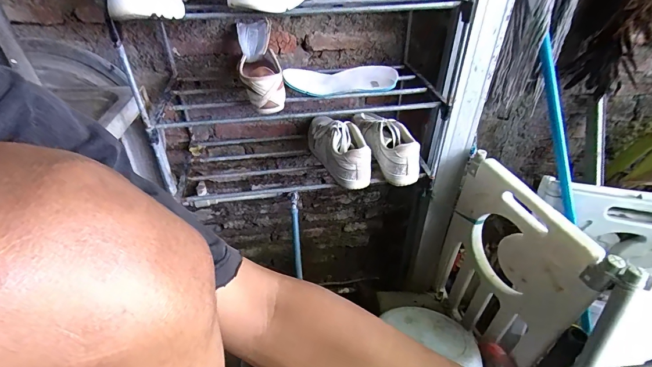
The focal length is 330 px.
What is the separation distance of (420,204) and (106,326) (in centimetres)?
100.1

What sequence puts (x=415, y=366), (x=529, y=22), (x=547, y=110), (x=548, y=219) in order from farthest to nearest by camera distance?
(x=547, y=110) > (x=529, y=22) > (x=548, y=219) > (x=415, y=366)

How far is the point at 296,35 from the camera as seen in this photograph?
2.590 feet

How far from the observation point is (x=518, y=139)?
1.000m

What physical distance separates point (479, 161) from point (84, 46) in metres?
0.941

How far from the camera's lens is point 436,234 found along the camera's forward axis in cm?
106.2

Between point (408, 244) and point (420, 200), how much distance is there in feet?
0.618

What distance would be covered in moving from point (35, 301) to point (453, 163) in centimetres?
90.4

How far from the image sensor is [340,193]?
3.493ft

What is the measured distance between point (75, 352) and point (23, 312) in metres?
0.022

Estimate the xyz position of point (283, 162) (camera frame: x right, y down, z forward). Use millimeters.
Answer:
(-123, -61, 967)

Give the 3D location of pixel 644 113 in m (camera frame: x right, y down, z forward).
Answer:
(0.957, -0.210, 1.005)

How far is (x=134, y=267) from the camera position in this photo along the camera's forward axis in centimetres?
12.3

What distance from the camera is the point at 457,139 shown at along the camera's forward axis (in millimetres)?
843

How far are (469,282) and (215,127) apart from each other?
2.804 feet

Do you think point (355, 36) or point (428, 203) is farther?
point (428, 203)

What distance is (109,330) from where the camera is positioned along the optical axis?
117mm

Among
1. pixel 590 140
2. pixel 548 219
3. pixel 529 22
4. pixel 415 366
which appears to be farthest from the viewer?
pixel 590 140

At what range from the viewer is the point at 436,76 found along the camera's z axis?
0.902 meters

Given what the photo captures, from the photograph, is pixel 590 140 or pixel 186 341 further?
pixel 590 140

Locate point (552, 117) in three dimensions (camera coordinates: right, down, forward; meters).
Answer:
(0.654, -0.192, 0.967)

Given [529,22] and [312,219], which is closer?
[529,22]

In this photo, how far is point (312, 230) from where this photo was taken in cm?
114.4
